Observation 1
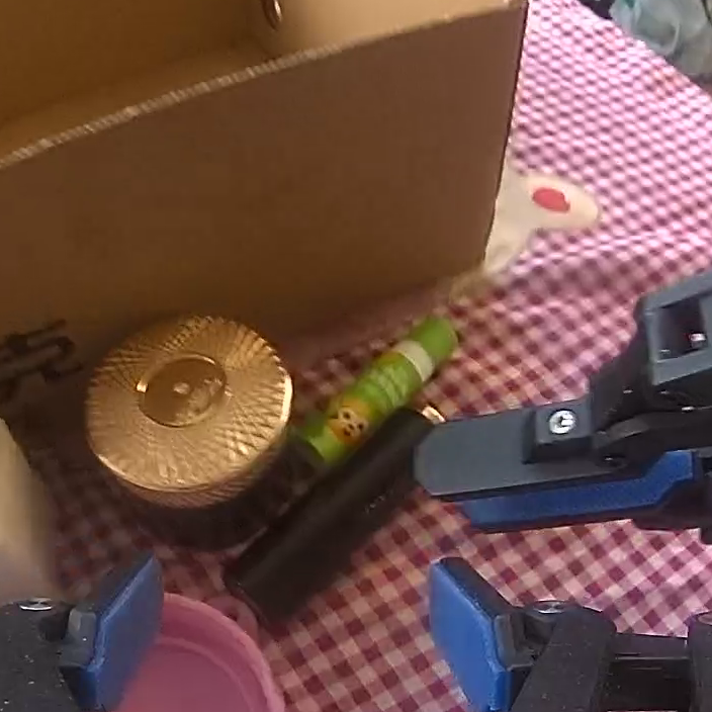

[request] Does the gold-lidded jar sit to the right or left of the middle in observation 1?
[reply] left
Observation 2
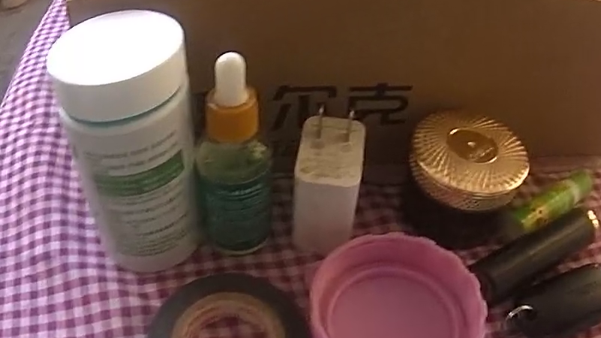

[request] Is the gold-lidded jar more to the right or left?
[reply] right
